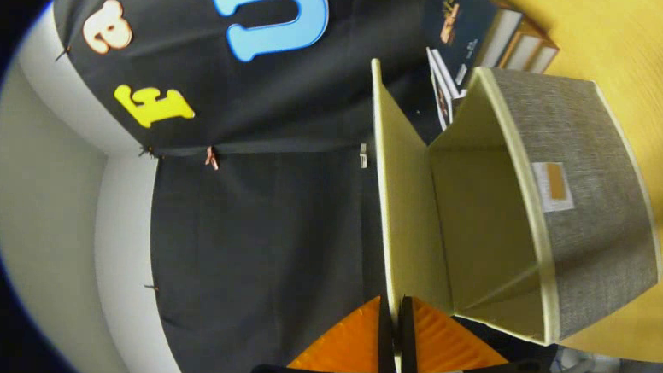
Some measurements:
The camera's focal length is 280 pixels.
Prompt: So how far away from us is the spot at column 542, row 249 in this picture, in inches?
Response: Approximately 5.2 in.

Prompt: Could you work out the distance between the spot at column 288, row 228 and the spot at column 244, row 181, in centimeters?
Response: Looks like 32.0 cm.

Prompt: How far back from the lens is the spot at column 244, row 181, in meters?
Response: Approximately 1.219 m.

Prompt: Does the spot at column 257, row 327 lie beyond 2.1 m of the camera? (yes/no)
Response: no

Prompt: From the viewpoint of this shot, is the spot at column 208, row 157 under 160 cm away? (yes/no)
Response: yes

